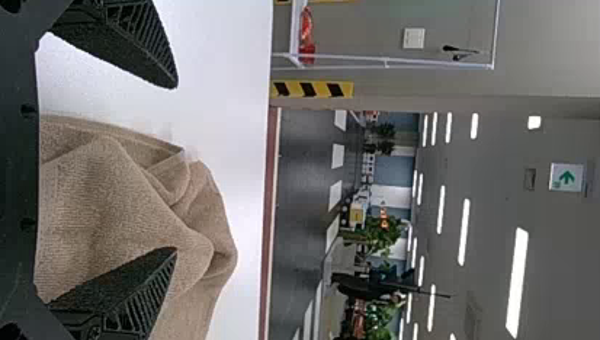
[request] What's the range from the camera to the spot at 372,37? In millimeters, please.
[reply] 2045
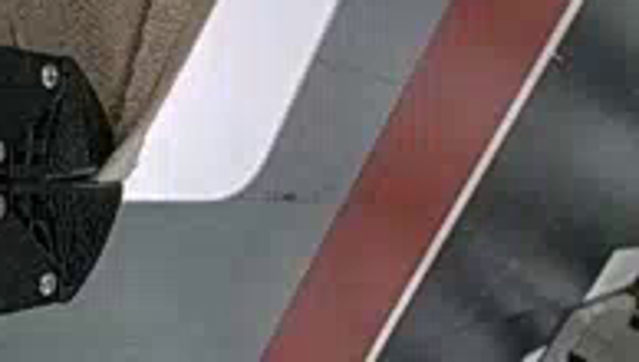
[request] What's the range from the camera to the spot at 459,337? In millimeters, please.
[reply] 4144
